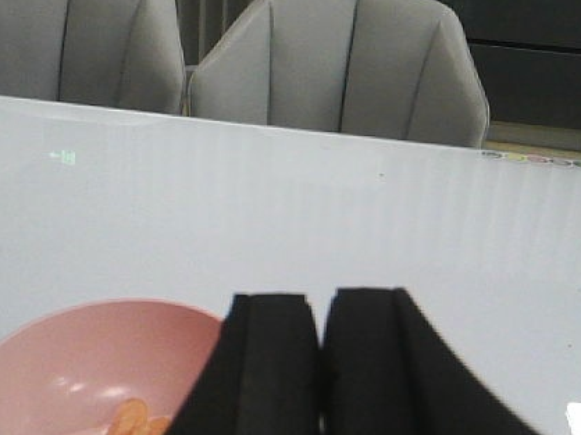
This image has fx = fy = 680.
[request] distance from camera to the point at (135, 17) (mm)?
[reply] Depth: 1146 mm.
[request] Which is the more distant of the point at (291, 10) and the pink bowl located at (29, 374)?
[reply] My answer is the point at (291, 10).
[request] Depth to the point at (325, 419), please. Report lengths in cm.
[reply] Approximately 9.0 cm.
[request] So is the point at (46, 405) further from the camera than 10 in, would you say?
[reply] Yes
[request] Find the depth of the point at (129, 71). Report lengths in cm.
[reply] It's roughly 114.1 cm from the lens.
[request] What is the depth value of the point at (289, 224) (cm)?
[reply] Depth: 63.6 cm.
